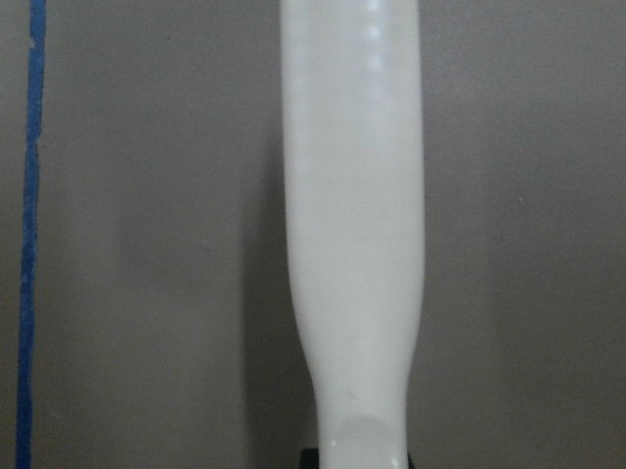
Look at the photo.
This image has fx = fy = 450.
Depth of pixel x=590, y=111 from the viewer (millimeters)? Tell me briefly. 256 mm from the camera.
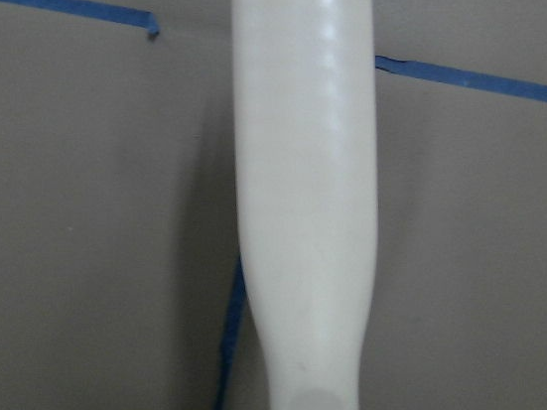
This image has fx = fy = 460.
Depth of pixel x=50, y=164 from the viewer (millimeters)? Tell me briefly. 291 mm from the camera.
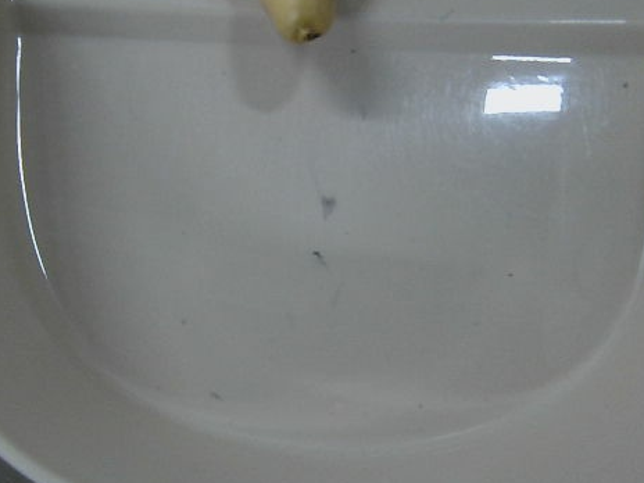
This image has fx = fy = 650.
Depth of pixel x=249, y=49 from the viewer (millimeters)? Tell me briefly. 225 mm from the camera.
